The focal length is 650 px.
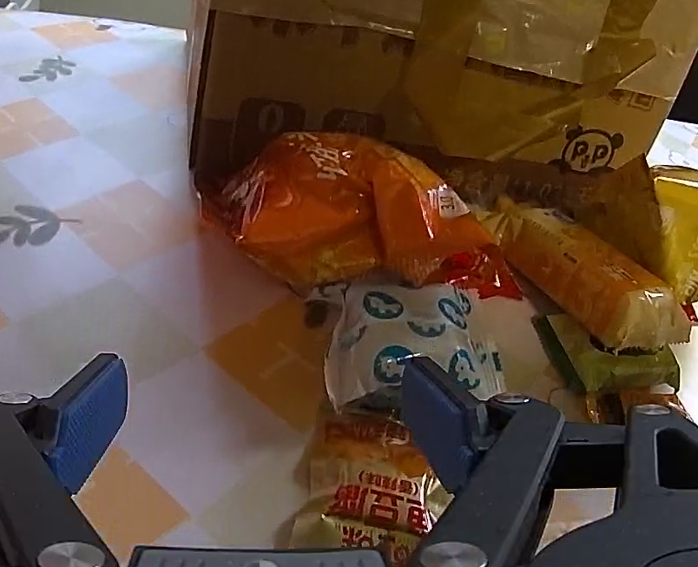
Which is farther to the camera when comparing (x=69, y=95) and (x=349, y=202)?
(x=69, y=95)

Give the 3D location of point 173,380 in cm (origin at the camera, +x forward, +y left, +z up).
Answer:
(24.6, 6.8, -3.9)

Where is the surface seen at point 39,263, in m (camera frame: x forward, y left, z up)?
(0.269, 0.138, 0.007)

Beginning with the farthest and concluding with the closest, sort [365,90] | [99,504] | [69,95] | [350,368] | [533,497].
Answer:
[69,95]
[365,90]
[350,368]
[99,504]
[533,497]

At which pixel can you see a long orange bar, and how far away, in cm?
(587, 279), 30.0 cm

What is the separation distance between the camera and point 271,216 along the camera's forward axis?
237mm

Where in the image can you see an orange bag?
(318,209)

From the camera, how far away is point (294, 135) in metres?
0.293

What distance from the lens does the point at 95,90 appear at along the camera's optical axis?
390 millimetres

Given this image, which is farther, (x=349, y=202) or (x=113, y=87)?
(x=113, y=87)

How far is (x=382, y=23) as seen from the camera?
0.299 meters

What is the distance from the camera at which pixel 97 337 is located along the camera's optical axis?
0.250 meters

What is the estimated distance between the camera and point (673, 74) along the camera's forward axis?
0.356 metres

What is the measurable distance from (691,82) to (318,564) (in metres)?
1.942

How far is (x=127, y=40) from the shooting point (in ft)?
1.505

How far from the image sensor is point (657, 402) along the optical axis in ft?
0.945

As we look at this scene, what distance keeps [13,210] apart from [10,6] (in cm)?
91.6

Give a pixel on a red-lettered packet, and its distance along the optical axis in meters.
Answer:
(370,487), 0.224 meters

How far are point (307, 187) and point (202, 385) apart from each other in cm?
8.8

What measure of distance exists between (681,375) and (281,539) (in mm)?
238
